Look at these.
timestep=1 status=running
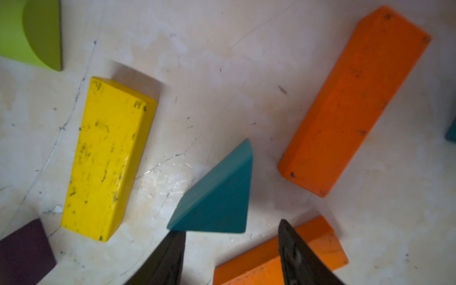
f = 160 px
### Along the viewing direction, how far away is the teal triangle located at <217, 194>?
8.0 centimeters

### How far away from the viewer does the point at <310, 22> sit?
8.9 centimeters

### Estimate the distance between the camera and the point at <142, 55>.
9.1 centimeters

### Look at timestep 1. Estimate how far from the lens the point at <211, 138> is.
10.1 centimeters

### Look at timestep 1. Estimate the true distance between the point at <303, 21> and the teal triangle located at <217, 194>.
9.9 centimeters

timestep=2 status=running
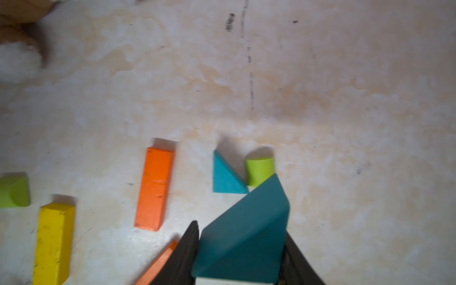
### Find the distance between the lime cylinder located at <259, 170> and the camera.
18.6 centimeters

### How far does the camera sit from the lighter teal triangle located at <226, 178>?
17.4 centimeters

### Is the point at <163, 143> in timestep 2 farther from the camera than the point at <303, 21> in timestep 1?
Yep

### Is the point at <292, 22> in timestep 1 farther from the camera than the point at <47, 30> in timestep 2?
Nope

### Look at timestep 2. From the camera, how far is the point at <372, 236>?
20.8 centimeters

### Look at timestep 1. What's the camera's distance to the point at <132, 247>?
11.7 centimeters

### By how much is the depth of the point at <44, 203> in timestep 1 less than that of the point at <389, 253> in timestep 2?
10.0 centimeters

